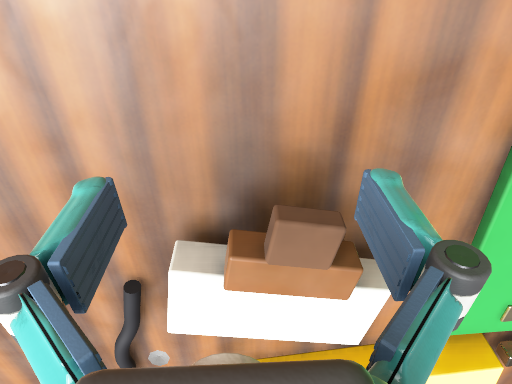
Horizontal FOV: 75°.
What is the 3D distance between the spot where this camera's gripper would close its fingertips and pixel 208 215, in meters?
0.076

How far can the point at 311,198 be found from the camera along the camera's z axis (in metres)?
0.202

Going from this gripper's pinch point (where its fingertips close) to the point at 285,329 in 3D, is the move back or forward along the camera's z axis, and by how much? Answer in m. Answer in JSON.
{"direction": "forward", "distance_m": 0.078}

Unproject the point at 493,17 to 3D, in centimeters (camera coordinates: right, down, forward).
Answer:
(10.4, -7.6, 14.6)

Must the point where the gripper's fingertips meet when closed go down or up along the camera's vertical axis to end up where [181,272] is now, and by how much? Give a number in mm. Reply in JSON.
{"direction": "down", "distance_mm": 42}

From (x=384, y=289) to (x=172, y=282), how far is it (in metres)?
0.122

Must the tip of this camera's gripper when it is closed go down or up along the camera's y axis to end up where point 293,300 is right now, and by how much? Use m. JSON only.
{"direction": "down", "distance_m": 0.062}

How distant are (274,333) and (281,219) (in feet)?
0.341

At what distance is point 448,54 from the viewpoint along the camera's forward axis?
154 mm

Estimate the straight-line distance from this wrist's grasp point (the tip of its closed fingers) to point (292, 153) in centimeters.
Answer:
5.8

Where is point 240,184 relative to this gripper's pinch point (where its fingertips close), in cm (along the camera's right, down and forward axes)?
(-0.3, -0.6, 5.8)

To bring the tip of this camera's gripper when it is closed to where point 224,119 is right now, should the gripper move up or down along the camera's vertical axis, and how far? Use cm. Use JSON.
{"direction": "up", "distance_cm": 3.9}

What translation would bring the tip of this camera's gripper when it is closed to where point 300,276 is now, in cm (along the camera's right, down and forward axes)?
(2.9, 4.1, 3.4)

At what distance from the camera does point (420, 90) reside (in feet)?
0.539

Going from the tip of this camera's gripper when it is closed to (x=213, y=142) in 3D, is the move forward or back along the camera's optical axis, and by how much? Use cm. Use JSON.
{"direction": "forward", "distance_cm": 4.1}

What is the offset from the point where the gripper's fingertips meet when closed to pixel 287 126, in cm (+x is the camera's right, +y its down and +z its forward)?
(2.3, -3.6, 3.7)

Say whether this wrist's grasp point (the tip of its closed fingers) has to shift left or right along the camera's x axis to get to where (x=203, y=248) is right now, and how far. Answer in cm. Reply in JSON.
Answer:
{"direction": "left", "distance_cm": 2.5}

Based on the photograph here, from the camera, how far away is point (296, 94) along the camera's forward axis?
163mm

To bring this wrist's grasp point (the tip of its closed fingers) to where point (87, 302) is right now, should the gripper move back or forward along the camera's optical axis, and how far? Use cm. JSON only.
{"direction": "back", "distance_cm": 3.0}

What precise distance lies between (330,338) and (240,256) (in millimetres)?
106
